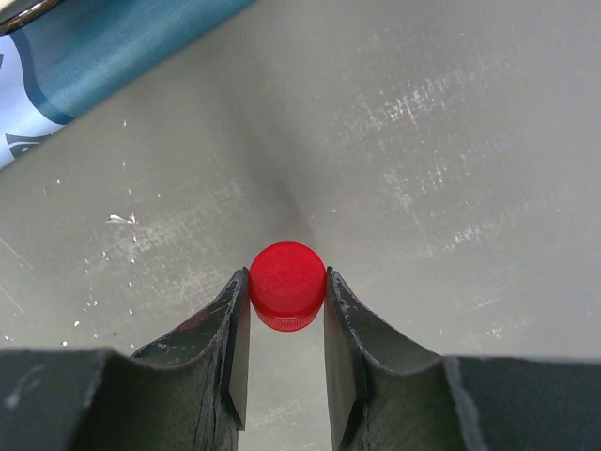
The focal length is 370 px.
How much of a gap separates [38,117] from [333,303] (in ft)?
0.42

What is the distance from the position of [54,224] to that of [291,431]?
0.541 ft

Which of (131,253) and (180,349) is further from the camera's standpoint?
(131,253)

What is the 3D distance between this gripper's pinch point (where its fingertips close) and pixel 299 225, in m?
0.03

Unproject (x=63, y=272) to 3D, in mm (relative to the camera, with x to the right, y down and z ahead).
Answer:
(-116, 21, 178)

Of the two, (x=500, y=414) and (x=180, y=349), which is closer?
(x=500, y=414)

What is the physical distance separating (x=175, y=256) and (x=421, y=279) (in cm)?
11.6

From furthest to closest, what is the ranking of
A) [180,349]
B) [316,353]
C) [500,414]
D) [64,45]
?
[316,353]
[64,45]
[180,349]
[500,414]

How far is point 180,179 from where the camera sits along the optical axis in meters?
0.16

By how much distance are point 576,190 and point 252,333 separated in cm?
14.9

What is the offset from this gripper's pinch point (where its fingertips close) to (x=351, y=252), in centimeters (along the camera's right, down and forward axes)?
(2.7, -0.9, 2.0)

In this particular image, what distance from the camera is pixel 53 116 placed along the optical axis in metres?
0.14

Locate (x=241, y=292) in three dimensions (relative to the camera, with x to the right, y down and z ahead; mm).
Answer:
(-19, 21, 119)

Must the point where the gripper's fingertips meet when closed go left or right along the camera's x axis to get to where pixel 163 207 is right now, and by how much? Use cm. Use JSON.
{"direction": "left", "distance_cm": 5.8}

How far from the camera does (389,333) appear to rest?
0.09 meters

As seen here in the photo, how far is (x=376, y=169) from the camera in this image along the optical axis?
15.6cm

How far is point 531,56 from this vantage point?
0.14 metres

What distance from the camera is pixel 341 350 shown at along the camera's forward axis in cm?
7.5

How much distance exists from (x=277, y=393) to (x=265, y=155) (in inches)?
5.02

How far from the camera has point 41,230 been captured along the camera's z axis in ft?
0.56

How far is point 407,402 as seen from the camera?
0.04 m

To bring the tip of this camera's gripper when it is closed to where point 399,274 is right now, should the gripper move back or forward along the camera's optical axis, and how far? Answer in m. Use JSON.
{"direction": "forward", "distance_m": 0.023}

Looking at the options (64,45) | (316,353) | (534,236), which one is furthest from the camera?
(316,353)

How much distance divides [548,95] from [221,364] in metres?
0.16

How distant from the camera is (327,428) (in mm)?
205

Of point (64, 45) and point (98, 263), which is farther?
point (98, 263)

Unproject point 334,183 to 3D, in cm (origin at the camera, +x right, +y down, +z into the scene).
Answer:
(1.5, -1.9, 15.8)
